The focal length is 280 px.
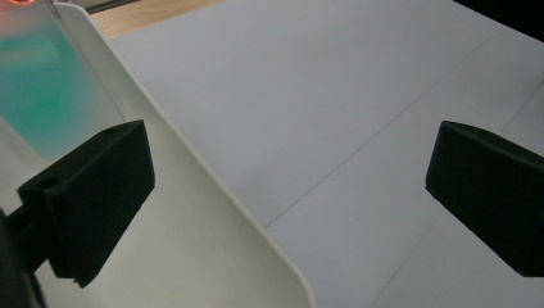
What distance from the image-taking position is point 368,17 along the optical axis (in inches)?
17.02

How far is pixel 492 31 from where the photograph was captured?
1.467ft

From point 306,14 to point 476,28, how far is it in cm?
28.2

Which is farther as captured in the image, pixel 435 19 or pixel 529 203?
pixel 435 19

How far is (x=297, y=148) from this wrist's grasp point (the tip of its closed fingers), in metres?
0.167

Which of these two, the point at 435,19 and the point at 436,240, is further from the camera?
the point at 435,19

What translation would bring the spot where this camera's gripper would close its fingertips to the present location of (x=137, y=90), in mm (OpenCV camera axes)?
(-90, -36, 68)

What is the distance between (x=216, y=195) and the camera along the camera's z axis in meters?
0.152

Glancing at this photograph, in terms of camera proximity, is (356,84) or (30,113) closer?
(30,113)

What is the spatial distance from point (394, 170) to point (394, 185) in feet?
0.058

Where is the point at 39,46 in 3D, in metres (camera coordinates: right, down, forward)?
(-0.176, -0.081, 0.209)

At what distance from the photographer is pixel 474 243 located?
23.6 centimetres

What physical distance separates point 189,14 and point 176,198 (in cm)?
28.0

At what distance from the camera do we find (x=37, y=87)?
0.222 meters

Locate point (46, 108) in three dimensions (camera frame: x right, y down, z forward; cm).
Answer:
(-18.8, -3.8, 23.1)

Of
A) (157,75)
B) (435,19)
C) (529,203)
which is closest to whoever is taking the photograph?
(529,203)

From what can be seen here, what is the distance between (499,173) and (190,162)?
13.7 centimetres

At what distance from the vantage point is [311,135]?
0.285 metres

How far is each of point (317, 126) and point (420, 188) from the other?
0.115m

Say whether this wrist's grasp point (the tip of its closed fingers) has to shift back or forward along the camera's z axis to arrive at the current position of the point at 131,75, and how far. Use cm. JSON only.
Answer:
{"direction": "forward", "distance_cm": 6.5}

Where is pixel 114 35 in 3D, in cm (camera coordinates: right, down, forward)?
(-20.9, -15.8, 36.7)

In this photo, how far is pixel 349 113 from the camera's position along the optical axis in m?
0.308

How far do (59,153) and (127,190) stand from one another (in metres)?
0.223

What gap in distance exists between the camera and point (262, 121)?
0.945ft

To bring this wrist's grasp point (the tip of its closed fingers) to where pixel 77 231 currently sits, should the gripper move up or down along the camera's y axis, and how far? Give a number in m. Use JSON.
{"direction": "down", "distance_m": 0.021}

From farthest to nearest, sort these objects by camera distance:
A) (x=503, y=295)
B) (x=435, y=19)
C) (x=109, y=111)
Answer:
(x=435, y=19) → (x=109, y=111) → (x=503, y=295)

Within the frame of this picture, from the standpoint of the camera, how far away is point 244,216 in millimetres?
131
